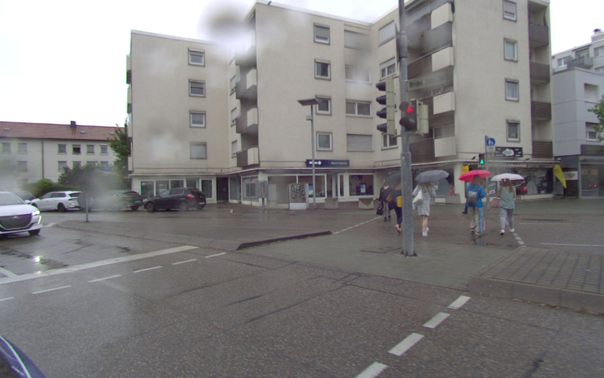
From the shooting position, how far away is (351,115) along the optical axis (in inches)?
1188

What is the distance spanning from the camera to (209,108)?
34.1 metres

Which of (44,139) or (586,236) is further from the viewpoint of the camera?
(44,139)

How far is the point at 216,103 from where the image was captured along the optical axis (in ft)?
113

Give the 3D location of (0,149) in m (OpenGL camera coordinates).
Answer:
(-43.99, 5.69, -55.60)

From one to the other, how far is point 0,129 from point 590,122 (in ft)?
243

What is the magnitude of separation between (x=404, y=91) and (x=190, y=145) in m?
29.1

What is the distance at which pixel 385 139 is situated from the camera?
30.0m

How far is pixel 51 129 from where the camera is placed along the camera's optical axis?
61.6 meters

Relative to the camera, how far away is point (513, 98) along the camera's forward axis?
2509cm

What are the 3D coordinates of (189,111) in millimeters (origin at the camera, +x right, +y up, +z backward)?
(-10033, 6765, -33377)

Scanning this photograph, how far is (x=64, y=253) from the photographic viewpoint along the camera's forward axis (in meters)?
8.74

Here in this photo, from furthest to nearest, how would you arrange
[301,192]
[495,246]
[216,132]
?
[216,132], [301,192], [495,246]

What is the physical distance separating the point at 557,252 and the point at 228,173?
30564 mm

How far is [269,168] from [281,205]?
17.6ft

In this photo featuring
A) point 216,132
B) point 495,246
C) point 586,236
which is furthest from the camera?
point 216,132

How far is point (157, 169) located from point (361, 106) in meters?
18.4

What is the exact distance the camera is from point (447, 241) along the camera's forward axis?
931 cm

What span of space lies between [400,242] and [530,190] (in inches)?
790

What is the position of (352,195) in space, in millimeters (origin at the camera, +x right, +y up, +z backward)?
(4440, -538, -32682)

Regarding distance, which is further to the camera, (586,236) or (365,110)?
(365,110)

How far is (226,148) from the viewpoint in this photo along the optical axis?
34750 millimetres

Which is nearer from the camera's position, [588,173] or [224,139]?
[588,173]
